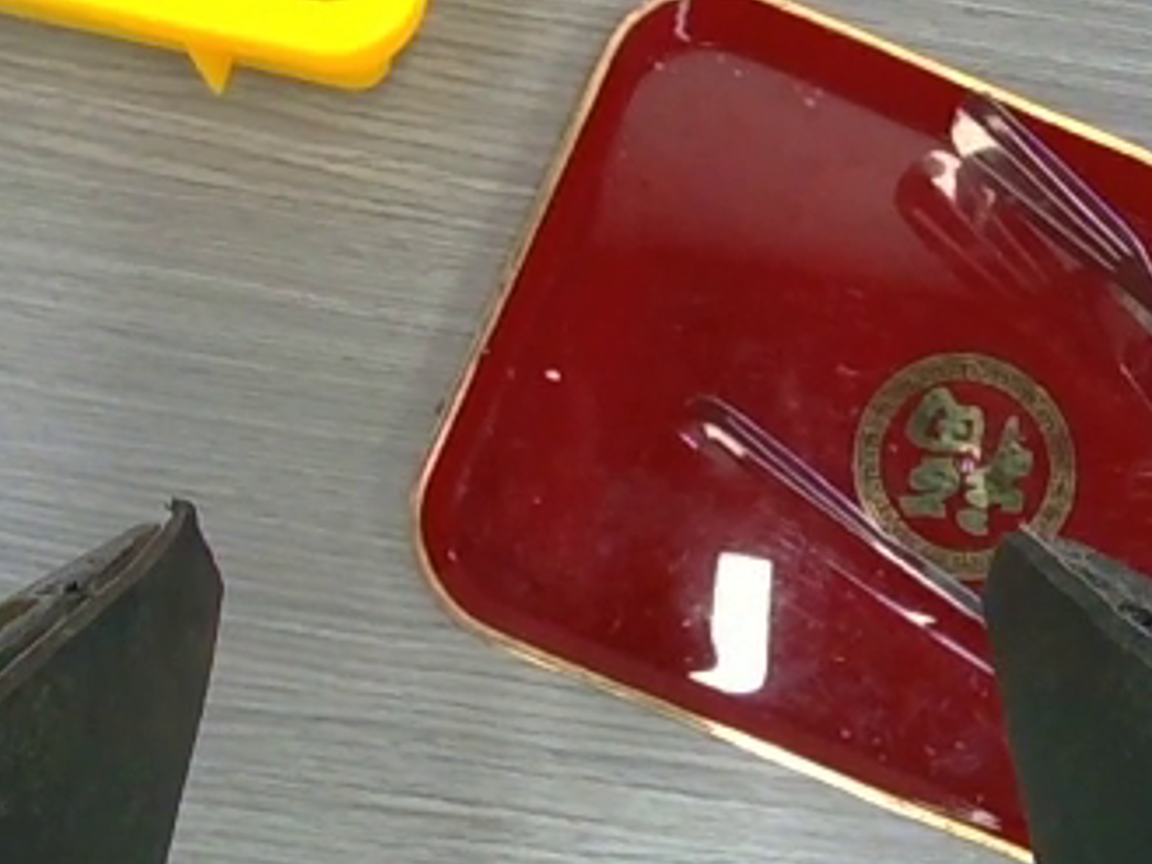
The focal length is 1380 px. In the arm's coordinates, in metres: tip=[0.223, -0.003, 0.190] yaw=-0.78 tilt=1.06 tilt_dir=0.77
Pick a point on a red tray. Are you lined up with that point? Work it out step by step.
Red tray: pixel (733, 243)
Going straight down, the gripper lands at: (578, 618)
Error right in the image ≈ 0.037 m
Error up in the image ≈ 0.092 m
Image right, in the arm's axes = (cos(yaw), sin(yaw)) = (cos(-0.78), sin(-0.78)) = (0.711, -0.703)
Image up, in the arm's axes = (-sin(yaw), cos(yaw)) = (0.703, 0.711)
Move = error right · image right + error up · image up = 0.037 · (0.711, -0.703) + 0.092 · (0.703, 0.711) = (0.091, 0.039) m
New position = tip + move = (0.223, -0.003) + (0.091, 0.039) = (0.314, 0.036) m
Distance to move = √(0.091² + 0.039²) = 0.099 m
Lined up (within 0.02 m)? 0.099 ≥ 0.02, so no
